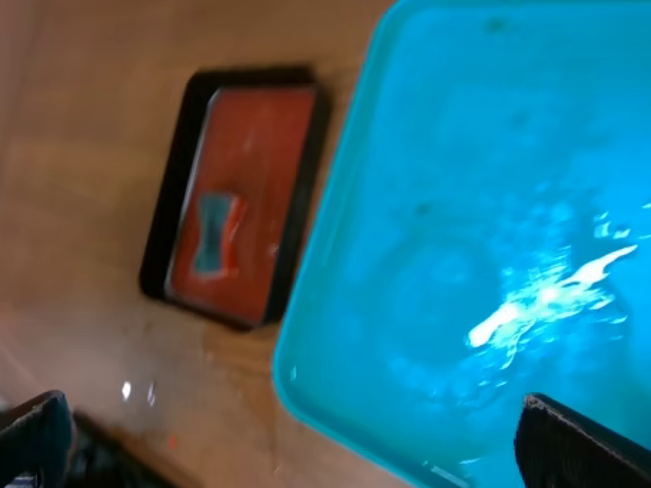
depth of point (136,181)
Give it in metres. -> Roughly 0.611 m from the viewpoint.
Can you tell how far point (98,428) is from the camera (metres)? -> Around 0.569 m.
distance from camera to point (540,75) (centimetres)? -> 37.7 cm, roughly.
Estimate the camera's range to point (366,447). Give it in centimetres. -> Approximately 39.5 cm.
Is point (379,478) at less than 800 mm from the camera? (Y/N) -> Y
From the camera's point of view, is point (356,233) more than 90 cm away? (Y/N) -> N
